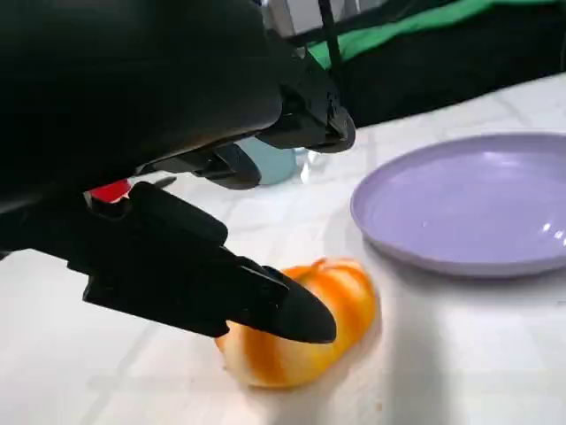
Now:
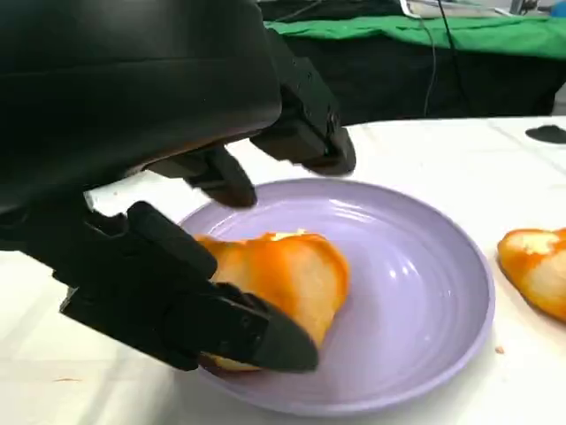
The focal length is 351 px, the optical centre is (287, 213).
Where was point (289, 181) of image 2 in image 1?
[438, 145]
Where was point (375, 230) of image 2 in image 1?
[526, 169]
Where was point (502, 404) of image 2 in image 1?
out of view
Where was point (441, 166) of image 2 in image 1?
out of view
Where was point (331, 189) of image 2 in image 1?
[477, 145]
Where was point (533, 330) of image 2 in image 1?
out of view
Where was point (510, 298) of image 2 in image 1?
out of view
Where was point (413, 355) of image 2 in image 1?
out of view
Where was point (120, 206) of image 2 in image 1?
[301, 190]
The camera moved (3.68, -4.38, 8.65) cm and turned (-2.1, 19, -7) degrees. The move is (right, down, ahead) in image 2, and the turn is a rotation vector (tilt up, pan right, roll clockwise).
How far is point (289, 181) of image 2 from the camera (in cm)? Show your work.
In image 1: (438, 145)
Lens distortion: small
Corrected for the turn = (438, 145) rotated by (2.1, -19, 7) degrees = (321, 148)
Disparity in y = 148 - 181 = -33 px
Pixels from centre = 148 - 213 = -65 px
Depth = (focal length * move down - pixels from centre * move ahead) / disparity = (351 * (-4.38) - (-65) * 8.65) / (-33) = (-1537.38 - (-562.25)) / (-33) = -975.13 / (-33) = 29.5 cm
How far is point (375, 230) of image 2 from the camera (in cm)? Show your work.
In image 1: (526, 169)
Lens distortion: small
Corrected for the turn = (526, 169) rotated by (2.1, -19, 7) degrees = (387, 182)
Disparity in y = 182 - 230 = -48 px
Pixels from centre = 182 - 213 = -31 px
Depth = (focal length * move down - pixels from centre * move ahead) / disparity = (351 * (-4.38) - (-31) * 8.65) / (-48) = (-1537.38 - (-268.15)) / (-48) = -1269.23 / (-48) = 26.4 cm
